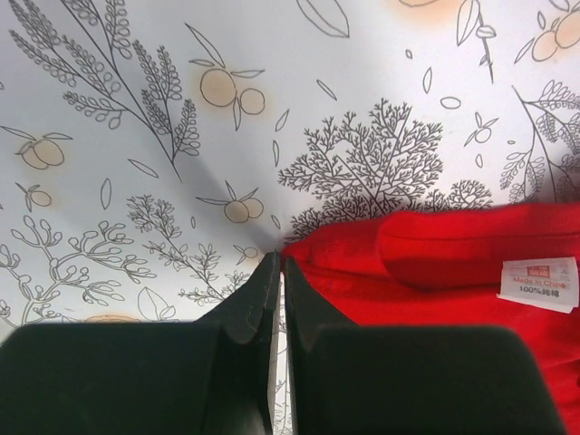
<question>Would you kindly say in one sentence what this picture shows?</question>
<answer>The picture shows a dark gripper at the edge of a red cloth on a pale surface with a botanical pattern.</answer>
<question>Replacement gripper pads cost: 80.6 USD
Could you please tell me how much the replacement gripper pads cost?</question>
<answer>80.6 USD</answer>
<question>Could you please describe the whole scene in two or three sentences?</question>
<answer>A dark gripper reaches in from the bottom of the view, with its tips at the edge of a piece of red fabric that has a small white tag. The fabric lies on a pale surface printed with line drawings of branches, leaves and round fruits with orange-tan shading.</answer>
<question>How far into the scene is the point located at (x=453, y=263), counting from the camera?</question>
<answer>Maybe 5.9 inches.</answer>
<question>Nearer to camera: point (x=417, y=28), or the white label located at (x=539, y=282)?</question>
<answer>The nearer one is point (x=417, y=28).</answer>
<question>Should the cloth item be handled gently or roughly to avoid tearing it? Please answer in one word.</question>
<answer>Gently</answer>
